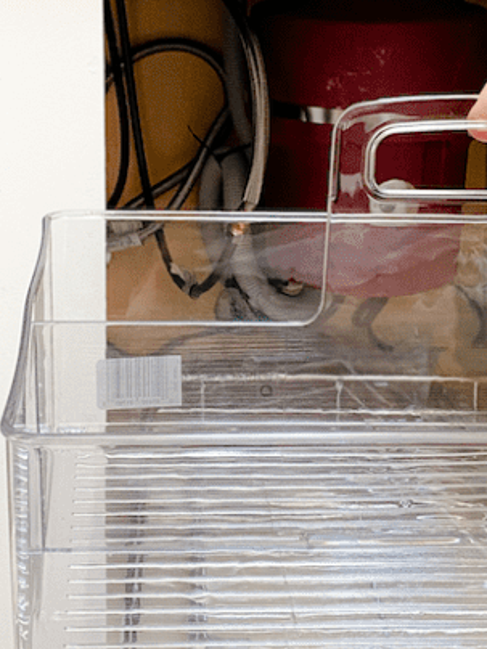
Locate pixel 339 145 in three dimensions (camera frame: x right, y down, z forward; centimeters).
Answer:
(7, -12, 100)

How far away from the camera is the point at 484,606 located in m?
0.76

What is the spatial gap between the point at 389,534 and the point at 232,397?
0.16m

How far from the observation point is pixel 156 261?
0.93 meters

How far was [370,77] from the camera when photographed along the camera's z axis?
3.34 ft

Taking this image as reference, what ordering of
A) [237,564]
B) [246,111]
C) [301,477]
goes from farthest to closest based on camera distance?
1. [246,111]
2. [301,477]
3. [237,564]

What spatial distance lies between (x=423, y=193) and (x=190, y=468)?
23 cm

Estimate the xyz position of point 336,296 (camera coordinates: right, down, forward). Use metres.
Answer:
(0.06, -0.02, 0.96)

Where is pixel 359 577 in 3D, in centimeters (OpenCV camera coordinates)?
(6, 12, 71)

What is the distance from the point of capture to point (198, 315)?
0.95m

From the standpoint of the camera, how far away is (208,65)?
1.37 meters

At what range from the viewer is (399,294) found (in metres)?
0.96

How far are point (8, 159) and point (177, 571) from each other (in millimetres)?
263

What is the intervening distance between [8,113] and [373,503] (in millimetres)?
309

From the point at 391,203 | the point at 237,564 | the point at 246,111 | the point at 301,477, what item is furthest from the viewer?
the point at 246,111

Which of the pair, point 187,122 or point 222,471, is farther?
point 187,122

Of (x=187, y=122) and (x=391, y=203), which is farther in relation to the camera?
(x=187, y=122)

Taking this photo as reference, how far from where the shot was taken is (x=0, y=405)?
2.91 feet

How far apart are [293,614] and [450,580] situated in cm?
13

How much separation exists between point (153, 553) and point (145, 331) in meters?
0.28

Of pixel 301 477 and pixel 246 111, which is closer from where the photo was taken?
pixel 301 477

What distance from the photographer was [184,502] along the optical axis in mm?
763

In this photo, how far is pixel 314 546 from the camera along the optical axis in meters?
0.77
